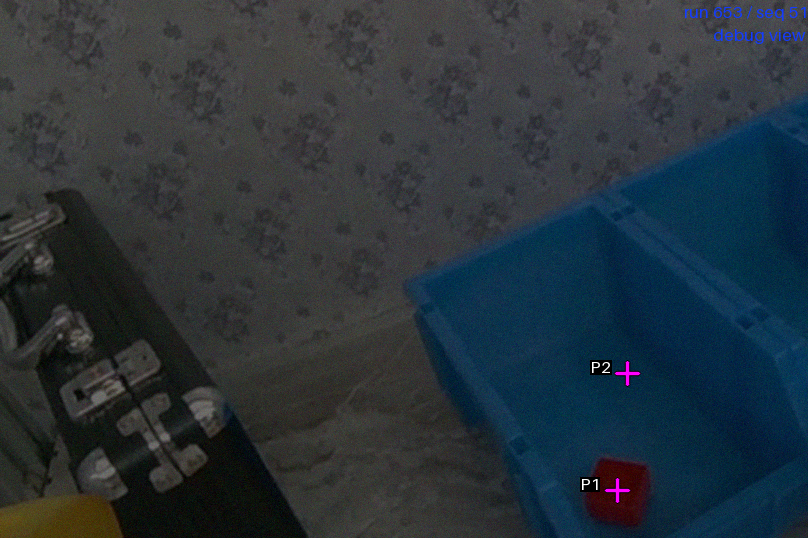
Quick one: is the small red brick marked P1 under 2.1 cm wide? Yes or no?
no
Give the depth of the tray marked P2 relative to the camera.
59.5 cm
